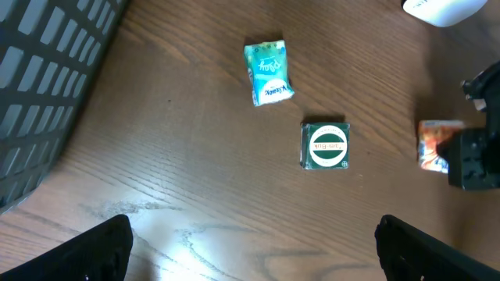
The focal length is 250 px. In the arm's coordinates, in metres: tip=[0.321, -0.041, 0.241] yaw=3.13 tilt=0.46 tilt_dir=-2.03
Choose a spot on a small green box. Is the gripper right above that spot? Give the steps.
Small green box: at (325, 136)
Going straight down, the gripper lands at: (211, 157)
Error right in the image: about 0.150 m
Error up in the image: about 0.030 m
Image right, in the arm's axes = (cos(yaw), sin(yaw)) = (cos(3.13), sin(3.13)) = (-1.000, 0.012)
Image up, in the arm's axes = (-sin(yaw), cos(yaw)) = (-0.012, -1.000)
Move = error right * image right + error up * image up = 0.150 * (-1.000, 0.012) + 0.030 * (-0.012, -1.000) = (-0.150, -0.028) m
Goal = tip + move = (0.321, -0.041) + (-0.150, -0.028) = (0.171, -0.069) m
Distance to move = sqrt((-0.150)^2 + (-0.028)^2) = 0.153 m
Lined up (within 0.02 m)? 0.153 >= 0.02, so no
